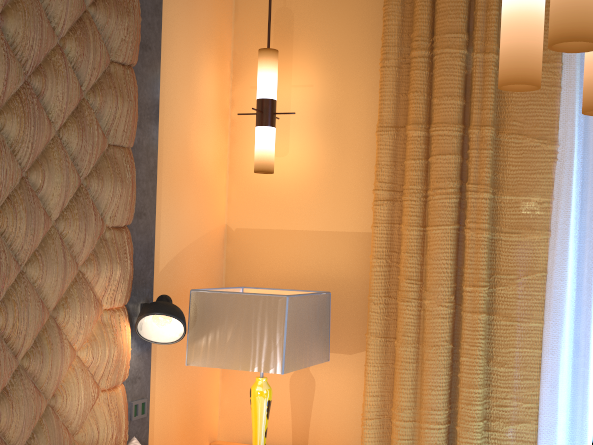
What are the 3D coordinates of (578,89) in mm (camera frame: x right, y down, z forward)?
(1102, -518, 3471)

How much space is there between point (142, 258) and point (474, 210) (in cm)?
132

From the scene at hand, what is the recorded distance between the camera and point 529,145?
3511 millimetres

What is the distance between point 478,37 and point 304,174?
986 mm

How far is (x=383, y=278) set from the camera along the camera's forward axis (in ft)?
12.1

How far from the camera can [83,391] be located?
3.02 meters

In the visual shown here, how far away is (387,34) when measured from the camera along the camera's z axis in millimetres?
3716

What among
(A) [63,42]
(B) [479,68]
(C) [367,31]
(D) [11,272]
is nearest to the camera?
(D) [11,272]

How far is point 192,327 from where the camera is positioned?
11.3 ft

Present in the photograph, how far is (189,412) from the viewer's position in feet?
12.8

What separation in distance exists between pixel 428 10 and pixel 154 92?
1.15 m

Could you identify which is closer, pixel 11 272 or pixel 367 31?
pixel 11 272

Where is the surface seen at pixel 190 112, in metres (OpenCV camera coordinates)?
(-0.45, -0.47, 3.87)

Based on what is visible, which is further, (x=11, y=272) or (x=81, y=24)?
(x=81, y=24)

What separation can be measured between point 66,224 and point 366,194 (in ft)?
4.75

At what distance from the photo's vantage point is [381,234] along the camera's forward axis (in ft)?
12.1

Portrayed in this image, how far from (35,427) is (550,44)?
6.89 feet

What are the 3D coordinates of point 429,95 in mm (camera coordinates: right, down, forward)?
(546, -518, 3661)

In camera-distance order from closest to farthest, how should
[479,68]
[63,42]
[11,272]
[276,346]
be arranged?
[11,272], [63,42], [276,346], [479,68]

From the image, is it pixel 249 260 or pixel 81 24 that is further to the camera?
pixel 249 260

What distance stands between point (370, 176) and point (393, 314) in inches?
25.0

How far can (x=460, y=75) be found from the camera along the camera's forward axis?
3588 mm

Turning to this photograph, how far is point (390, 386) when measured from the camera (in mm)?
3704
